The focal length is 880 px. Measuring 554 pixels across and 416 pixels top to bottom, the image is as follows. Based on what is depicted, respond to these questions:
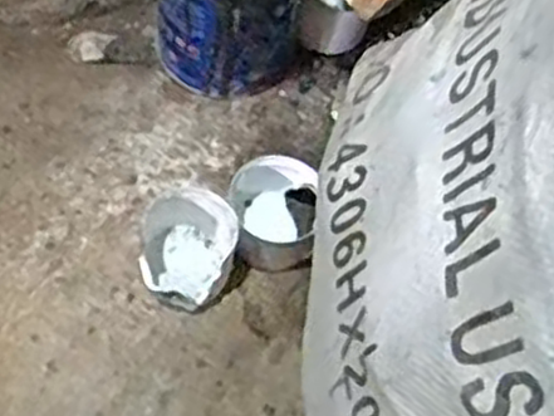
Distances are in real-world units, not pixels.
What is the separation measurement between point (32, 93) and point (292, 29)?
20.5 centimetres

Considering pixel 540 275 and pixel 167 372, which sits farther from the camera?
pixel 167 372

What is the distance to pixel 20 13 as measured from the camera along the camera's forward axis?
67.3 centimetres

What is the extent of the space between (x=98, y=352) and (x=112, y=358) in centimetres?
1.0

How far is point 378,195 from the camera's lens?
403 millimetres

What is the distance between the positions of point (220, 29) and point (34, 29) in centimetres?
17.1

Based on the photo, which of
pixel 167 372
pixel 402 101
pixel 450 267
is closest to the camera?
pixel 450 267

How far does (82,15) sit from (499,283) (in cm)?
47.9

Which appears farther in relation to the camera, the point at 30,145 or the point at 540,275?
the point at 30,145

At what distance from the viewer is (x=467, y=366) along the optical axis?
32.1 cm

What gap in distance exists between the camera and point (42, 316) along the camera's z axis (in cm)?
57.7

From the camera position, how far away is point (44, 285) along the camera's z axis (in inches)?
23.10

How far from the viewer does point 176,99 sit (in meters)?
0.678

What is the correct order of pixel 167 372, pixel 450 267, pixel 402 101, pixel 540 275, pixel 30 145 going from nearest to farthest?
pixel 540 275
pixel 450 267
pixel 402 101
pixel 167 372
pixel 30 145

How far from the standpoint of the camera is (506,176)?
0.323 meters

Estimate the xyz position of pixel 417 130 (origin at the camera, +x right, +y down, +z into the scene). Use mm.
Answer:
(60, -34, 391)

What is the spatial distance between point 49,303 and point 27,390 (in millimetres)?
60

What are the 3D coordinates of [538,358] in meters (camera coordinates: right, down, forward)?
(0.083, 0.048, 0.297)

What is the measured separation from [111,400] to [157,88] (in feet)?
0.817

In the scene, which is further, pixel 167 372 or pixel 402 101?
pixel 167 372

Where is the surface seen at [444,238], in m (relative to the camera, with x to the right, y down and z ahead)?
(0.063, 0.011, 0.349)

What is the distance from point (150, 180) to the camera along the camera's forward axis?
637mm

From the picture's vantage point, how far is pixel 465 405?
1.044 feet
